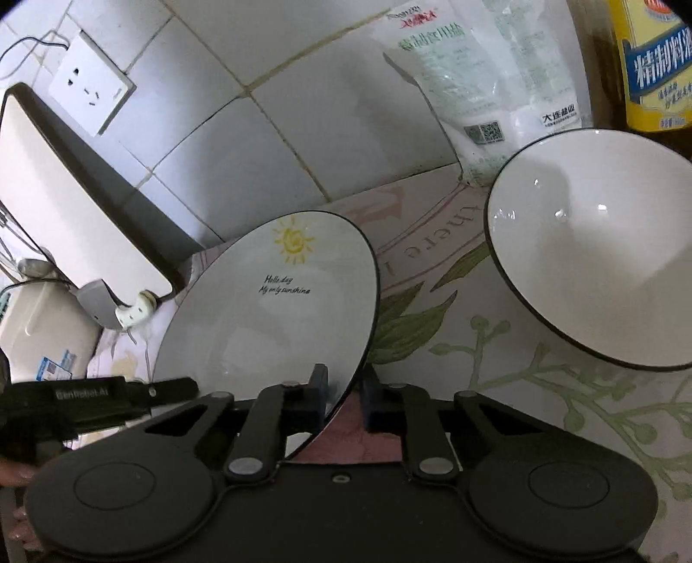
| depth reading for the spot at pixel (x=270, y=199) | 12.2 in |
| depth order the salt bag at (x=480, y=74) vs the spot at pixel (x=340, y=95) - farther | the spot at pixel (x=340, y=95) |
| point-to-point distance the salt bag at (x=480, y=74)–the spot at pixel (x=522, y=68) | 1.1 in |
